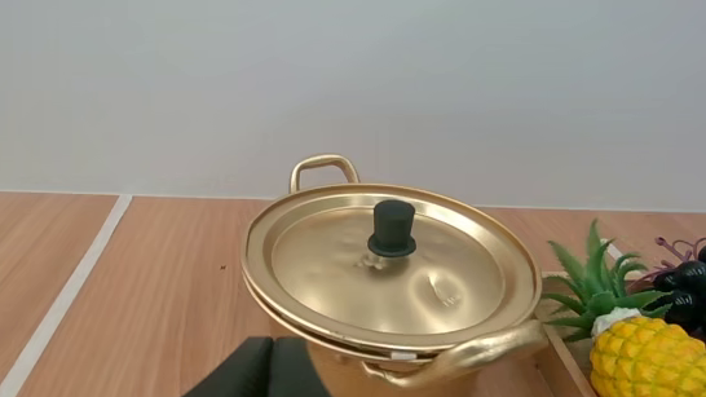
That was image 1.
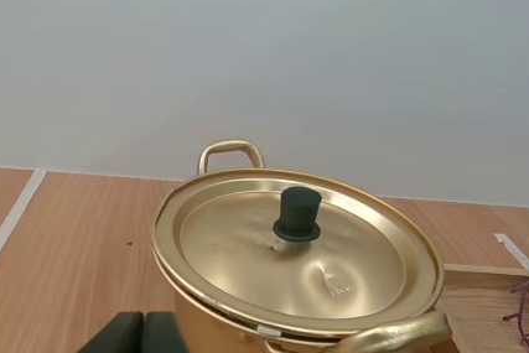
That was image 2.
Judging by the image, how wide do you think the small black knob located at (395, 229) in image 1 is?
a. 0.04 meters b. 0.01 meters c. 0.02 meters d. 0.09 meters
c.

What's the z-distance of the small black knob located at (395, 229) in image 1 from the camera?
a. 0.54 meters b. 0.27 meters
b.

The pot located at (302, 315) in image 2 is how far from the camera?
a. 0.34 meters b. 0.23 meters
b.

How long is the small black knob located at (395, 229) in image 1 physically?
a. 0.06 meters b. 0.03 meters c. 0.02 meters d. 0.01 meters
b.

